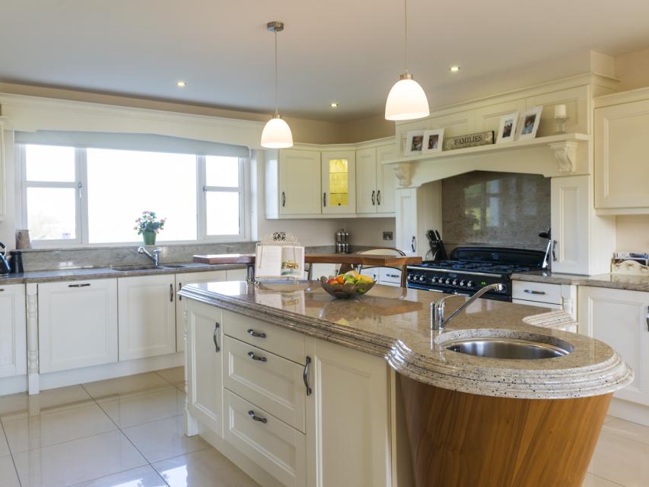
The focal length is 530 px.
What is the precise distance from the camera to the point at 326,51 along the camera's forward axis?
3842 millimetres

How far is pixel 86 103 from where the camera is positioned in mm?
4705

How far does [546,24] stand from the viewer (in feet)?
11.0

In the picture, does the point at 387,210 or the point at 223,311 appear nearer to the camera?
the point at 223,311

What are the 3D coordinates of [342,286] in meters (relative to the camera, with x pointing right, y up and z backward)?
(0.09, -0.22, -2.64)

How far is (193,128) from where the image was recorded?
17.4 ft

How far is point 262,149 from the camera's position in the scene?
19.2 ft

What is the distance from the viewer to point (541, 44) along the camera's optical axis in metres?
3.72

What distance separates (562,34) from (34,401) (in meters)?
4.63

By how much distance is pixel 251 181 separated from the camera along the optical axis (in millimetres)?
5959

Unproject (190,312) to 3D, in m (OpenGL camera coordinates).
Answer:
(-0.83, -0.42, -3.26)

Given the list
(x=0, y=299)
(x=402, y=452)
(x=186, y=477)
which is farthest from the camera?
(x=0, y=299)

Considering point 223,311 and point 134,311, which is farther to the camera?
point 134,311

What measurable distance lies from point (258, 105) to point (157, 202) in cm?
145

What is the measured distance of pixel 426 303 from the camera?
2546 millimetres

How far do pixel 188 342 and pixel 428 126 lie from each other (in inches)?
118

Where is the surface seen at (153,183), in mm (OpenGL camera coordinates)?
(-1747, 614, -5393)

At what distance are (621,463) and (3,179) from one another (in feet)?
15.7

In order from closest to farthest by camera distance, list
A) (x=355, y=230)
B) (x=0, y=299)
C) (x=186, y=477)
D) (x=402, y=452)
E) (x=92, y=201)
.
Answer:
1. (x=402, y=452)
2. (x=186, y=477)
3. (x=0, y=299)
4. (x=92, y=201)
5. (x=355, y=230)

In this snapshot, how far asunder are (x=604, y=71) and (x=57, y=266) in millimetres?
4838

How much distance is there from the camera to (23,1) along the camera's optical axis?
2.91m

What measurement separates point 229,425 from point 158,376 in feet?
6.82
